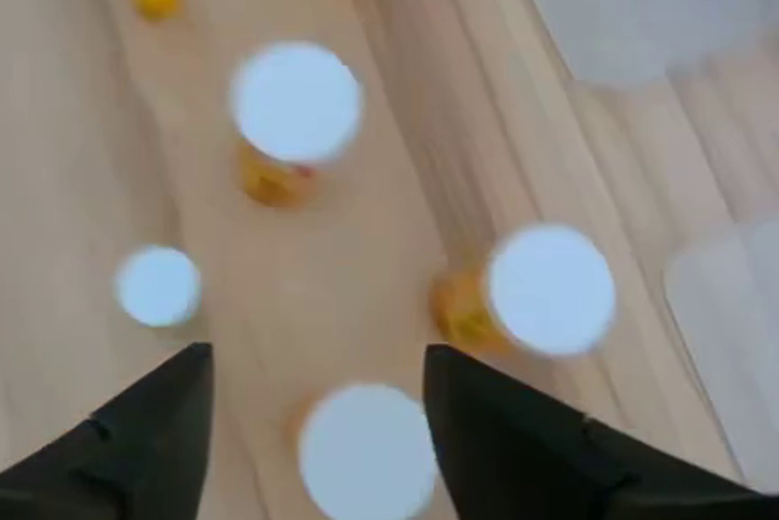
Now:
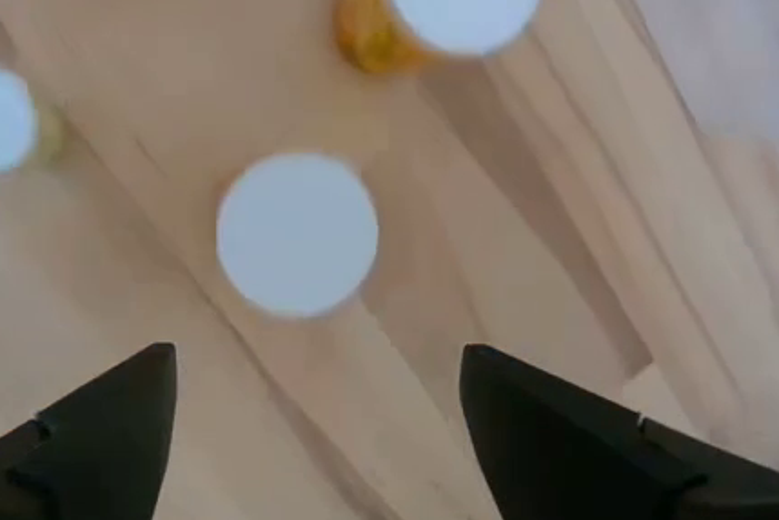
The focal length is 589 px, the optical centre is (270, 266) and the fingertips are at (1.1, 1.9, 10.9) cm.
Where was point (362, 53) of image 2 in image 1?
[451, 325]
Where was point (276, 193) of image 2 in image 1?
[362, 418]
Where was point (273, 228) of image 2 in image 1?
[351, 446]
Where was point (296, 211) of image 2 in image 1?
[373, 438]
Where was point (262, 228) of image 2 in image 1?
[342, 444]
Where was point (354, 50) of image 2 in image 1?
[445, 319]
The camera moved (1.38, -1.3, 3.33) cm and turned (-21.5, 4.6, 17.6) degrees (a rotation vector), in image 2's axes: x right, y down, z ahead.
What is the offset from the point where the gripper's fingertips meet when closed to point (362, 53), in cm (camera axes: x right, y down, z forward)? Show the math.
Same point in image 1: (451, 325)
Lens distortion: small
Corrected for the turn = (451, 325) rotated by (21.5, -4.6, -17.6) degrees = (383, 51)
Disparity in x = 383 − 362 = 21 px
Pixels from centre = 383 − 270 = 113 px
Depth = (focal length × move right − pixels from centre × move ahead) ÷ disparity = (589 × 1.38 − 113 × 3.33) ÷ 21 = (812.82 − 376.29) ÷ 21 = 436.53 ÷ 21 = 20.8 cm
Right of the camera = (x − centre x) × depth ÷ focal length = (362 − 270) × 20.8 ÷ 589 = 3.2 cm
Down from the camera = (y − centre y) × depth ÷ focal length = (53 − 266) × 20.8 ÷ 589 = -7.5 cm
Offset = (right, down, depth) − fingertips = (3.2, -7.5, 20.8) − (1.1, 1.9, 10.9) = (2.1, -9.4, 9.9) cm
Is that point where the fingertips would close? no
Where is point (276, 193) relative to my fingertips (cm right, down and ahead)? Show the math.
Same point in image 1: (362, 418)
Lens distortion: small
Corrected for the turn = (362, 418) rotated by (21.5, -4.6, -17.6) degrees = (320, 170)
Disparity in x = 320 − 276 = 44 px
Pixels from centre = 320 − 270 = 50 px
Depth = (focal length × move right − pixels from centre × move ahead) ÷ disparity = (589 × 1.38 − 50 × 3.33) ÷ 44 = (812.82 − 166.5) ÷ 44 = 646.32 ÷ 44 = 14.7 cm
Right of the camera = (x − centre x) × depth ÷ focal length = (276 − 270) × 14.7 ÷ 589 = 0.1 cm
Down from the camera = (y − centre y) × depth ÷ focal length = (193 − 266) × 14.7 ÷ 589 = -1.8 cm
Offset = (right, down, depth) − fingertips = (0.1, -1.8, 14.7) − (1.1, 1.9, 10.9) = (-1.0, -3.7, 3.8) cm
Is that point where the fingertips would close? no
